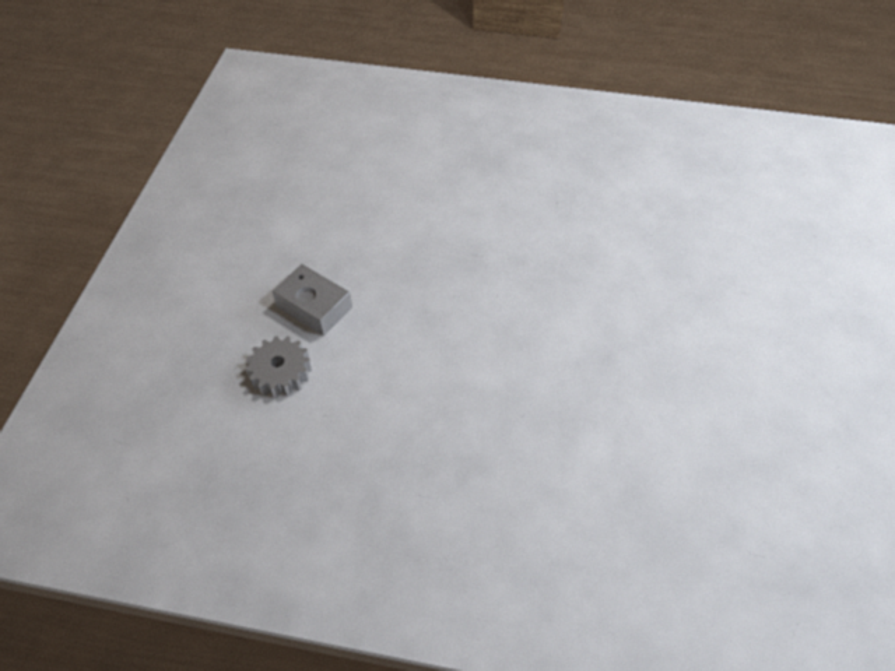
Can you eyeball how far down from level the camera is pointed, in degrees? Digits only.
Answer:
54
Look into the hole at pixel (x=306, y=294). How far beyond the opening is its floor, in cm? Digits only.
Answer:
0.5
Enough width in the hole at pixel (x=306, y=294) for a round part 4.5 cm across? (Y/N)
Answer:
N
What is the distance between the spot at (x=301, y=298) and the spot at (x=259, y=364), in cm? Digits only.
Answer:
8.3
